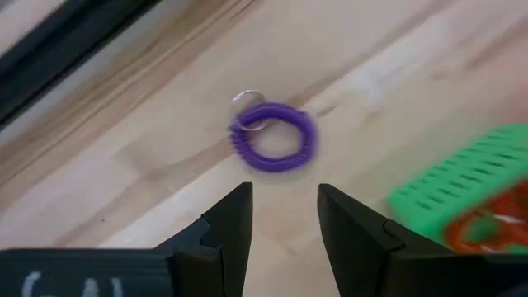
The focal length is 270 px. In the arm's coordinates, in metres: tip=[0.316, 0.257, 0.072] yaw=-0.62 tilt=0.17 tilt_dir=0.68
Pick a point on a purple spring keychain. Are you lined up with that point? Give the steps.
Purple spring keychain: pixel (274, 136)
Where the gripper would land: (278, 164)
Gap right in the image ≈ -0.002 m
Gap up in the image ≈ 0.017 m
Image right, in the arm's axes = (cos(yaw), sin(yaw)) = (cos(-0.62), sin(-0.62)) = (0.814, -0.581)
Image up, in the arm's axes = (-sin(yaw), cos(yaw)) = (0.581, 0.814)
Move = gap right · image right + gap up · image up = -0.002 · (0.814, -0.581) + 0.017 · (0.581, 0.814) = (0.008, 0.015) m
Goal = tip + move = (0.316, 0.257) + (0.008, 0.015) = (0.324, 0.272) m
Length of the move = √(0.008² + 0.015²) = 0.017 m
Lined up (within 0.02 m)? 0.017 < 0.02, so yes
